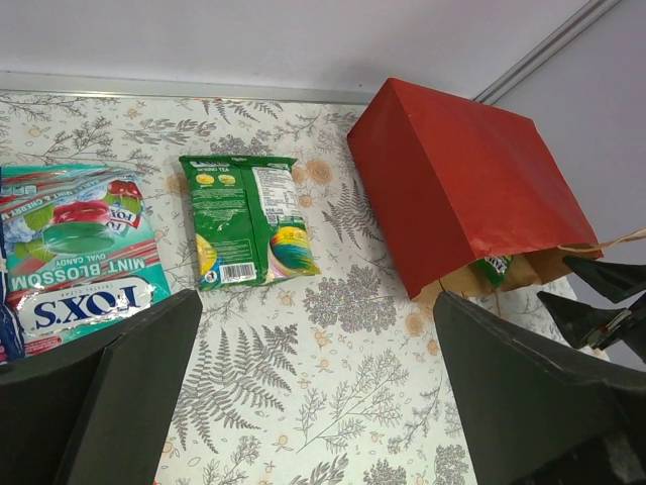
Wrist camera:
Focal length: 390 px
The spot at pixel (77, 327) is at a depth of 0.314 metres.
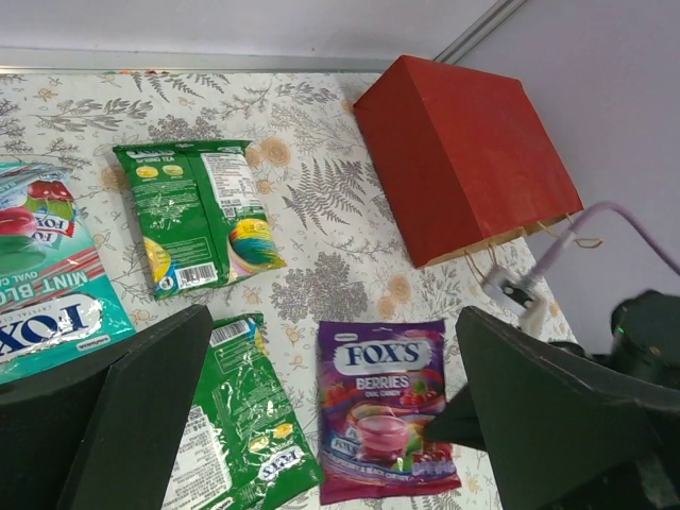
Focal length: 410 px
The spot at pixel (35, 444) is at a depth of 0.065 metres.
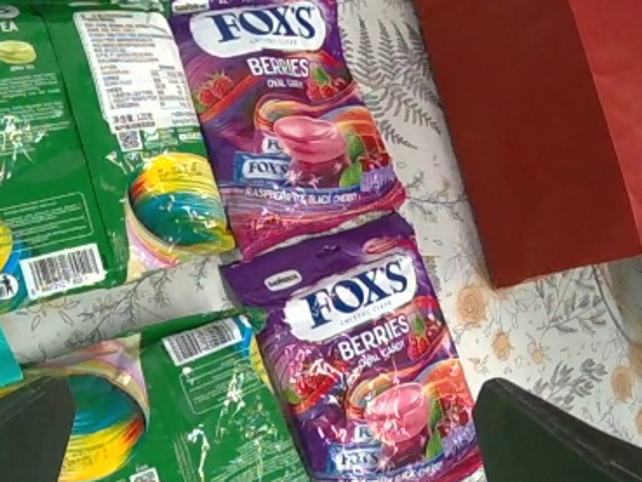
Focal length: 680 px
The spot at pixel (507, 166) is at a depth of 0.476 metres.
